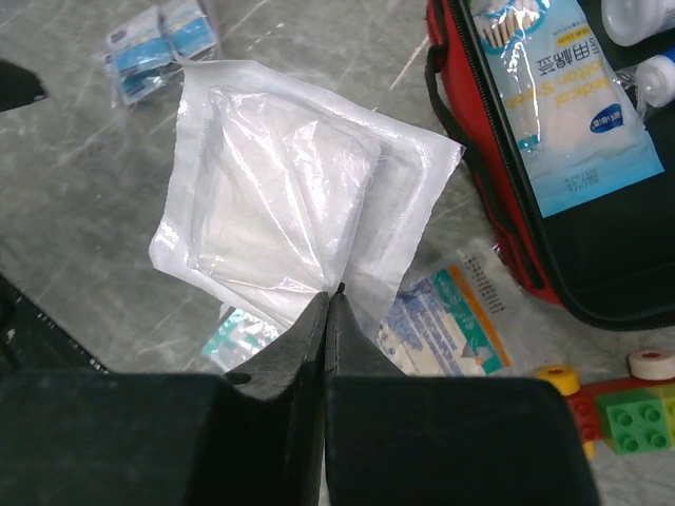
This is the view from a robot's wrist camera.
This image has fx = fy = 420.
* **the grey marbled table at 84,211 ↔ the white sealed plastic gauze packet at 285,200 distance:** 29.1cm
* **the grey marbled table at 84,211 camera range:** 35.7cm
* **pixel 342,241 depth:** 14.7cm
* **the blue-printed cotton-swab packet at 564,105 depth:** 27.0cm
